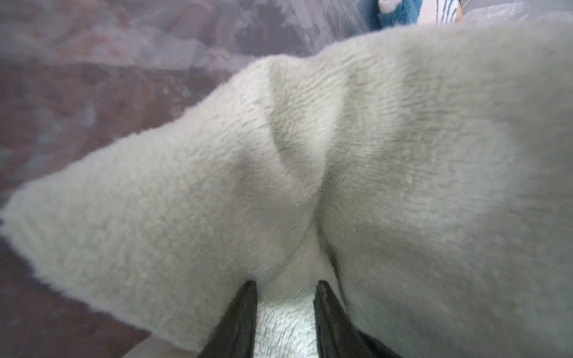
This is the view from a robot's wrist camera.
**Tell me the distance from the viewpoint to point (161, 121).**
7.8 centimetres

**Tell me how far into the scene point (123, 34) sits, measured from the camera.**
6.8 centimetres

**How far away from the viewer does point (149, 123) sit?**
7.5 centimetres

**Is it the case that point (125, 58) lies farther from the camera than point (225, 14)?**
no

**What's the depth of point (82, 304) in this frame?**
6.6 centimetres

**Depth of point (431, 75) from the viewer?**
5.9 centimetres

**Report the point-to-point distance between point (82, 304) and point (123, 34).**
8.6 centimetres

